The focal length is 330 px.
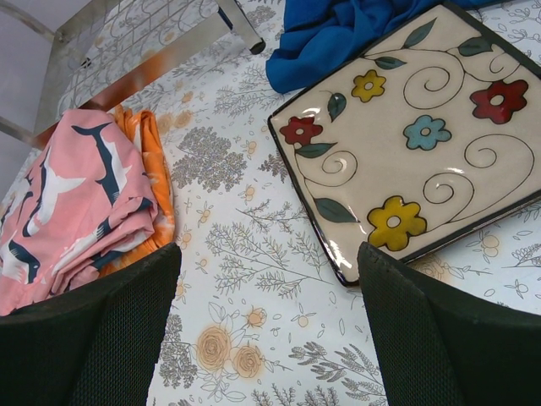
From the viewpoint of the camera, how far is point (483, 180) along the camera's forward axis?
248mm

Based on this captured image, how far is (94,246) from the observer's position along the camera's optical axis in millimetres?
353

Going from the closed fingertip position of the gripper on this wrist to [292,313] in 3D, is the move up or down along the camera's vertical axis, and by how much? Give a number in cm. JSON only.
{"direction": "down", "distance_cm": 7.6}

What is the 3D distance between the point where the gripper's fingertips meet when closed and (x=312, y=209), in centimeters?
16.1

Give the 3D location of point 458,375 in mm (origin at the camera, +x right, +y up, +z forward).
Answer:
(40, -36, 70)

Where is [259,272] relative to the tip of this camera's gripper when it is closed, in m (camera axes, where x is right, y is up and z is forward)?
(-0.010, -0.046, 0.177)

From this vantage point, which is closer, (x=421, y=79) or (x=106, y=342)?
(x=106, y=342)

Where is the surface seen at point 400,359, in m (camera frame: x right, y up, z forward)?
(0.040, -0.047, 0.101)

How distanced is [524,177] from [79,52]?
2.645ft

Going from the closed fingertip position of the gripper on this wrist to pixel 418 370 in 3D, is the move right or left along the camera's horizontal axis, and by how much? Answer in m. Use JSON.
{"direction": "right", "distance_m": 0.041}

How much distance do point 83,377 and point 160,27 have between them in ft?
2.196

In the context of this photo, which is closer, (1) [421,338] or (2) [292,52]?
(1) [421,338]

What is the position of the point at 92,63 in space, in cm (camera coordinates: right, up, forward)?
(-37.6, 30.3, 69.4)

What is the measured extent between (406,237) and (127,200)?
28.4cm

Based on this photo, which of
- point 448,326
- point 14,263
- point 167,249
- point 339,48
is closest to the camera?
point 448,326

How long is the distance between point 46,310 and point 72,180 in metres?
0.384

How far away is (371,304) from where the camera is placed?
130 millimetres

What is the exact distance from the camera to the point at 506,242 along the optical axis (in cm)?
23.8

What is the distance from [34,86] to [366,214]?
2.496 ft

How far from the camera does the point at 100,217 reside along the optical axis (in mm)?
373

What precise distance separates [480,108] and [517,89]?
2.7 centimetres

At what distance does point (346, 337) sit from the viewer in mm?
267

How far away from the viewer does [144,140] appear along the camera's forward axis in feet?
1.548

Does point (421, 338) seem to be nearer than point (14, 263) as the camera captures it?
Yes

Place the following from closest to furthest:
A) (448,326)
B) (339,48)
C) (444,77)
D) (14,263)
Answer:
(448,326)
(444,77)
(339,48)
(14,263)

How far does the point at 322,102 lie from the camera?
348 mm

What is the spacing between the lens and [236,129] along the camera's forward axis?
0.414 metres
